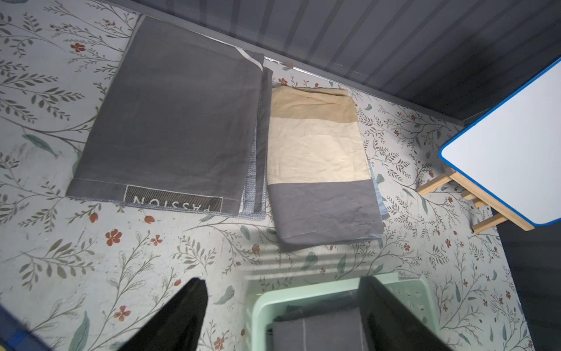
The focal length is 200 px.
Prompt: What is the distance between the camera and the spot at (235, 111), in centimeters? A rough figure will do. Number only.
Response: 31

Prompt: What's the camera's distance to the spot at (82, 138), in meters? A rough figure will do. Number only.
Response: 0.25

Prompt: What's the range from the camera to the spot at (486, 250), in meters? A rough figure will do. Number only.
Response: 0.46

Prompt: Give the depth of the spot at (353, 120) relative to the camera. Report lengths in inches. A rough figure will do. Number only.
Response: 15

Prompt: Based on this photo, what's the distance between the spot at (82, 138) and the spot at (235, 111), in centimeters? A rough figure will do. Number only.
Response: 20

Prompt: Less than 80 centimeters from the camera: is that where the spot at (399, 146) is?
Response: Yes.

